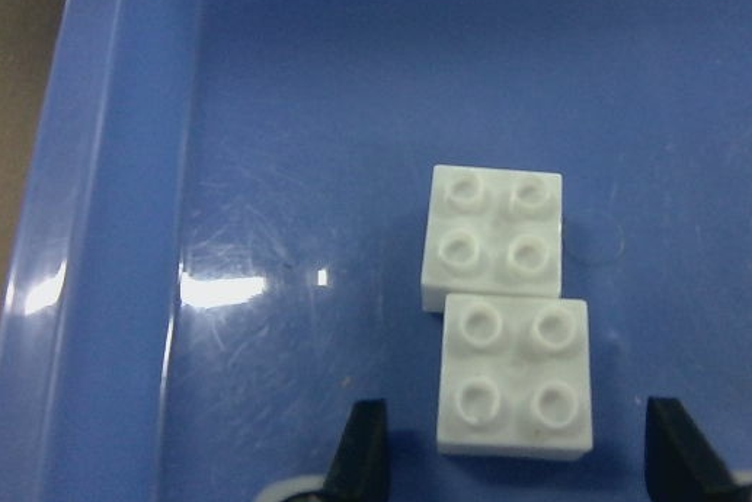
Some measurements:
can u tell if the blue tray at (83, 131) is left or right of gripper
Left!
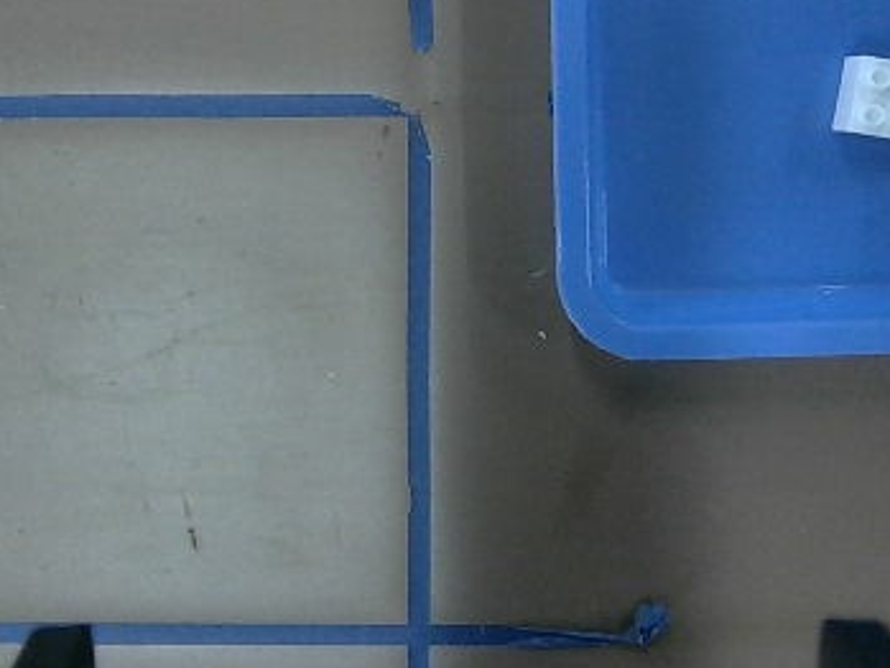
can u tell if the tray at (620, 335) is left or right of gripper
Right!
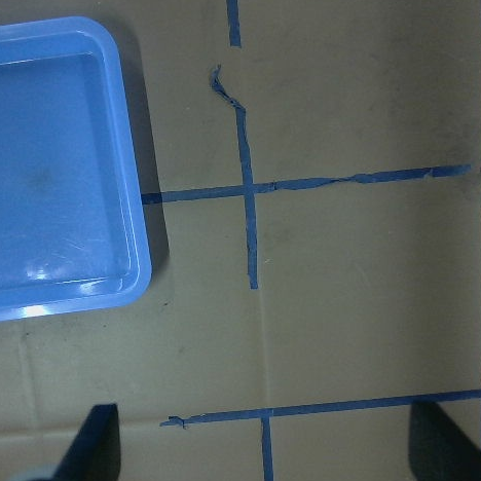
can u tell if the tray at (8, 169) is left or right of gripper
Left!
